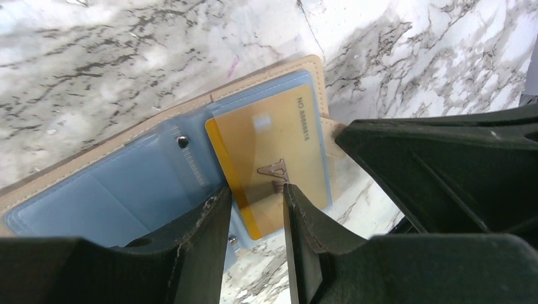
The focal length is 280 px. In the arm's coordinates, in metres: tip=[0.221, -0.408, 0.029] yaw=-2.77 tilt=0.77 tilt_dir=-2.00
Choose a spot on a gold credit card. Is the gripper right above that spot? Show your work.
Gold credit card: at (264, 135)
Where the gripper would land: (254, 187)
Gap right in the picture ≈ 0.006 m
Gap up in the picture ≈ 0.029 m
Picture right, in the arm's axes = (cos(yaw), sin(yaw)) = (cos(-2.77), sin(-2.77)) = (-0.932, -0.363)
Picture up, in the arm's axes = (-sin(yaw), cos(yaw)) = (0.363, -0.932)
Move = gap right × picture right + gap up × picture up = 0.006 × (-0.932, -0.363) + 0.029 × (0.363, -0.932) = (0.005, -0.029) m
New position = tip + move = (0.221, -0.408) + (0.005, -0.029) = (0.226, -0.437) m
Length of the move = √(0.005² + (-0.029)²) = 0.029 m
Lined up (within 0.02 m)? 0.029 ≥ 0.02, so no
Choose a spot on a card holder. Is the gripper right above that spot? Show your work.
Card holder: at (141, 183)
Where the gripper would land: (254, 187)
Gap right in the picture ≈ -0.055 m
Gap up in the picture ≈ 0.015 m
Picture right, in the arm's axes = (cos(yaw), sin(yaw)) = (cos(-2.77), sin(-2.77)) = (-0.932, -0.363)
Picture up, in the arm's axes = (-sin(yaw), cos(yaw)) = (0.363, -0.932)
Move = gap right × picture right + gap up × picture up = -0.055 × (-0.932, -0.363) + 0.015 × (0.363, -0.932) = (0.057, 0.006) m
New position = tip + move = (0.221, -0.408) + (0.057, 0.006) = (0.278, -0.402) m
Length of the move = √(0.057² + 0.006²) = 0.057 m
Lined up (within 0.02 m)? 0.057 ≥ 0.02, so no
